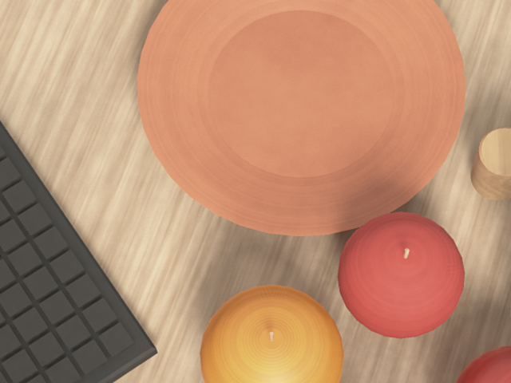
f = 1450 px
### What distance is the plate located at (301, 107) from the camera at? No need to be exact.
95 cm

### Work out how far the spot at (145, 247) is from the camera's viewpoint. No need to be exact.
92 cm

### How far do you reckon the plate located at (301, 107) is from the spot at (181, 73)? No need to be exact.
8 cm

